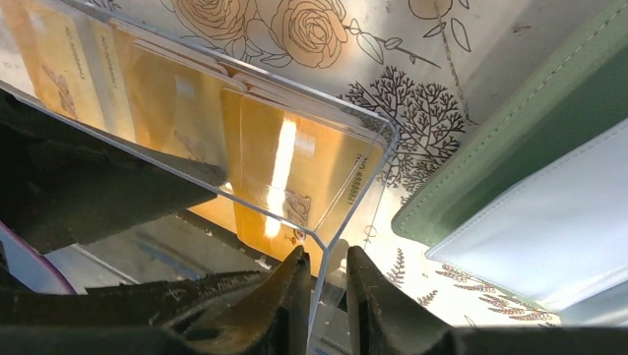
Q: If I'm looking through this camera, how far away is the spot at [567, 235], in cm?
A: roughly 12.4 cm
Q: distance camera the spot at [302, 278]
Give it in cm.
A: roughly 11.9 cm
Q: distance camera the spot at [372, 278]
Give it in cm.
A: roughly 10.8 cm
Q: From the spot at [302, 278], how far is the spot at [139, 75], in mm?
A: roughly 117 mm
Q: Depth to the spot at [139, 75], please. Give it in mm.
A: roughly 182 mm
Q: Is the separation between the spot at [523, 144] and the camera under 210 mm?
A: yes
